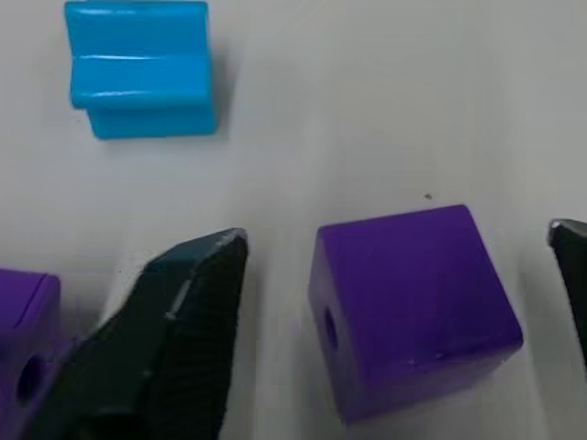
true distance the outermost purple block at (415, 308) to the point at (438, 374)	0.012 m
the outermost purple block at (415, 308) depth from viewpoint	0.092 m
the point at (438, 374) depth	0.091 m
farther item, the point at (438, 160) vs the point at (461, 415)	the point at (438, 160)
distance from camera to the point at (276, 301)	0.120 m
